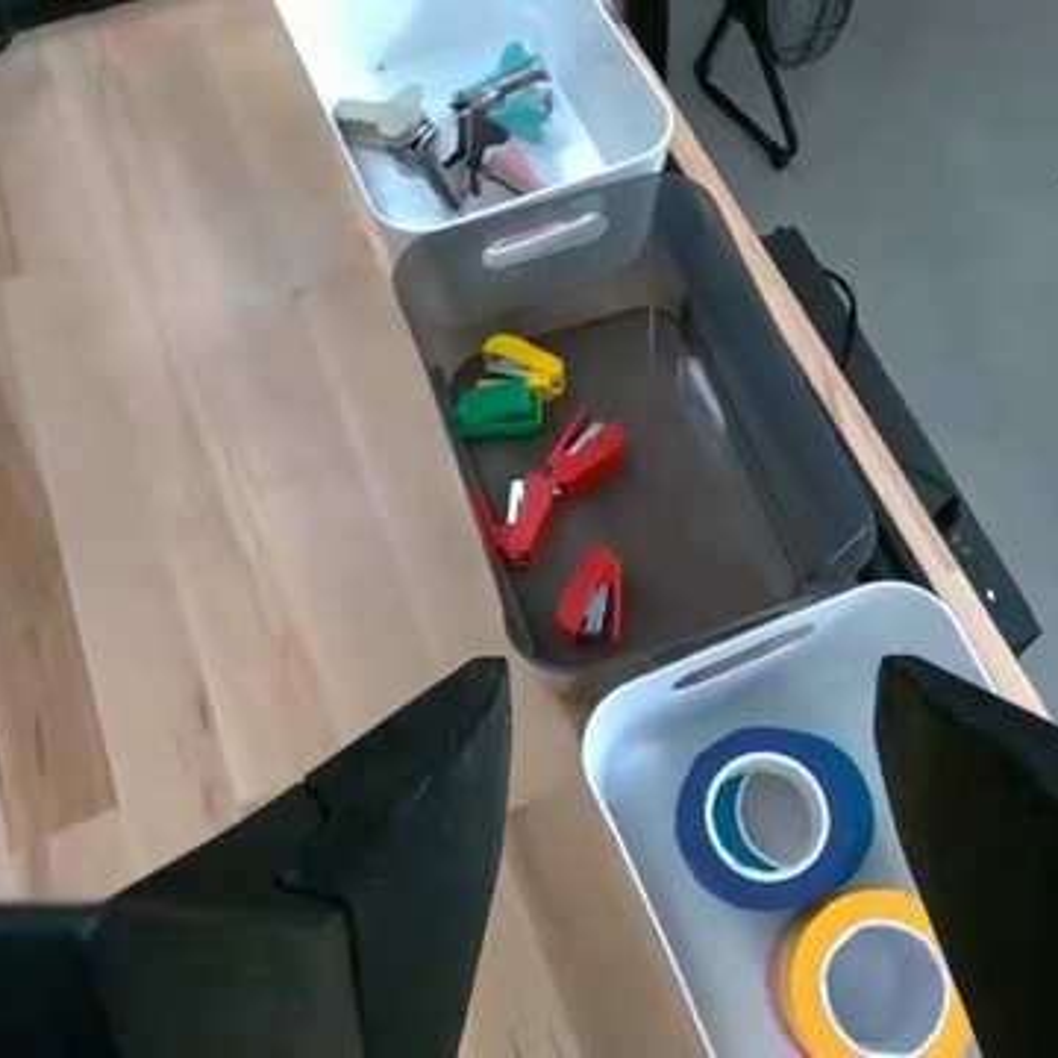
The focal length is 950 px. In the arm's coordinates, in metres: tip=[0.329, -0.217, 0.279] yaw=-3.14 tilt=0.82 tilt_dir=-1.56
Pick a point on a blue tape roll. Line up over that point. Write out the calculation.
Blue tape roll: at (759, 883)
Where the gripper would land: (647, 891)
Error right in the picture ≈ 0.041 m
Error up in the picture ≈ 0.004 m
Picture right, in the arm's axes = (cos(yaw), sin(yaw)) = (cos(-3.14), sin(-3.14)) = (-1.000, -0.002)
Picture up, in the arm's axes = (-sin(yaw), cos(yaw)) = (0.002, -1.000)
Move = error right × picture right + error up × picture up = 0.041 × (-1.000, -0.002) + 0.004 × (0.002, -1.000) = (-0.041, -0.004) m
Goal = tip + move = (0.329, -0.217) + (-0.041, -0.004) = (0.288, -0.221) m
Distance to move = √((-0.041)² + (-0.004)²) = 0.041 m
Lined up before moving (within 0.02 m)? 0.041 ≥ 0.02, so no
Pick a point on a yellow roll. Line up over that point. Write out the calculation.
Yellow roll: at (871, 909)
Where the gripper would land: (647, 891)
Error right in the picture ≈ 0.073 m
Error up in the picture ≈ -0.006 m
Picture right, in the arm's axes = (cos(yaw), sin(yaw)) = (cos(-3.14), sin(-3.14)) = (-1.000, -0.002)
Picture up, in the arm's axes = (-sin(yaw), cos(yaw)) = (0.002, -1.000)
Move = error right × picture right + error up × picture up = 0.073 × (-1.000, -0.002) + (-0.006) × (0.002, -1.000) = (-0.073, 0.006) m
Goal = tip + move = (0.329, -0.217) + (-0.073, 0.006) = (0.256, -0.211) m
Distance to move = √((-0.073)² + 0.006²) = 0.073 m
Lined up before moving (within 0.02 m)? 0.073 ≥ 0.02, so no
